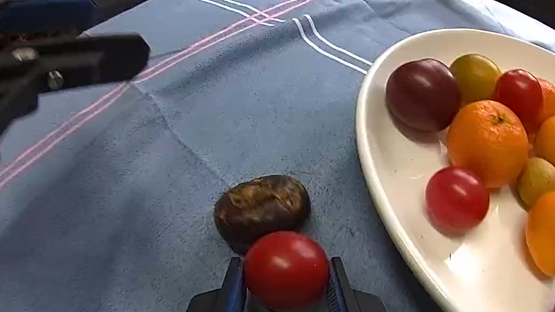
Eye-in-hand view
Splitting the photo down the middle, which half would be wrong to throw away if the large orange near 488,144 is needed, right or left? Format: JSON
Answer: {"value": "right"}
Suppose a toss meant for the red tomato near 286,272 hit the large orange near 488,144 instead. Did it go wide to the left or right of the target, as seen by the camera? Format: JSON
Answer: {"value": "right"}
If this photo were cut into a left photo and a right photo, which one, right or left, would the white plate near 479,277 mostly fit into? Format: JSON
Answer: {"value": "right"}
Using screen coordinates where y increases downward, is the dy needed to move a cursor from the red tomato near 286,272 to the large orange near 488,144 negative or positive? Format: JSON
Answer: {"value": "negative"}
